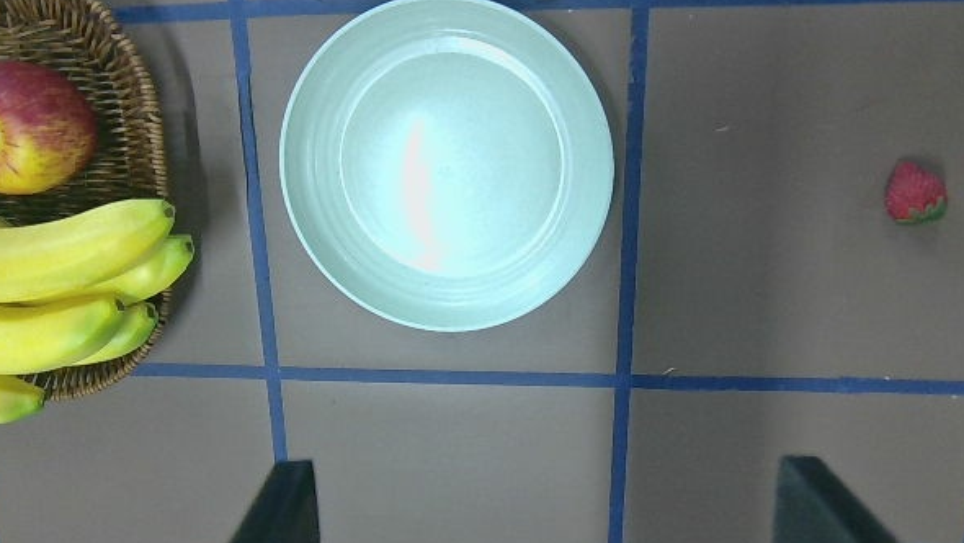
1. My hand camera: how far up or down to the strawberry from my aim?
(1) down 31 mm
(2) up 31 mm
(2)
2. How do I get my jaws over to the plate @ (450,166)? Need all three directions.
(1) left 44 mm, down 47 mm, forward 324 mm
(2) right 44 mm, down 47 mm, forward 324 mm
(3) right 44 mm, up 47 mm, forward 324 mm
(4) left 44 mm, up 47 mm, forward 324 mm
(4)
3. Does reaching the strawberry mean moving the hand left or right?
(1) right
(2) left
(1)
